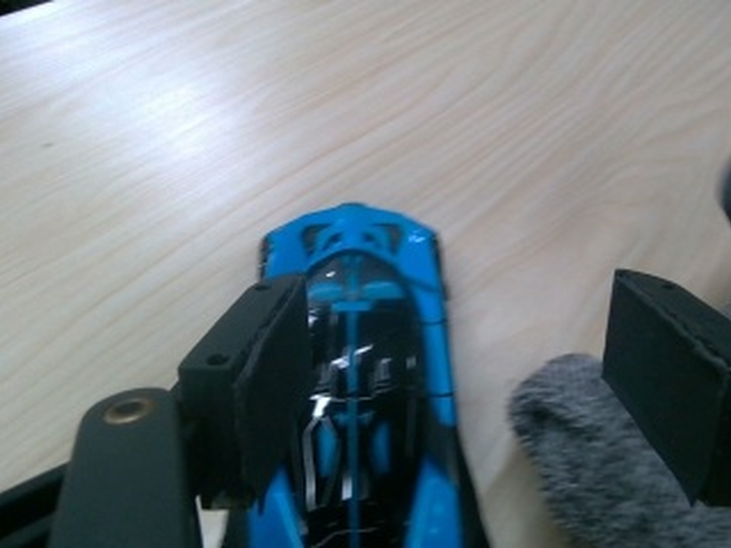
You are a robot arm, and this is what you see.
### Estimate the distance from the camera to the spot at x=542, y=494. Answer in cm.
I'd estimate 15.2 centimetres.

### Q: distance between the spot at x=551, y=81 and the spot at x=293, y=268, in cm?
~20.4 centimetres

### What depth does the camera see the spot at x=23, y=195 at, in cm?
23.1 centimetres, roughly.

### What depth would a depth sensor at the camera report for the spot at x=293, y=268, in cm?
It's roughly 17.7 centimetres from the lens.

### Depth check: is the spot at x=460, y=393 in front of the spot at x=85, y=149 from the camera's point of view? Reply YES or NO.
YES.

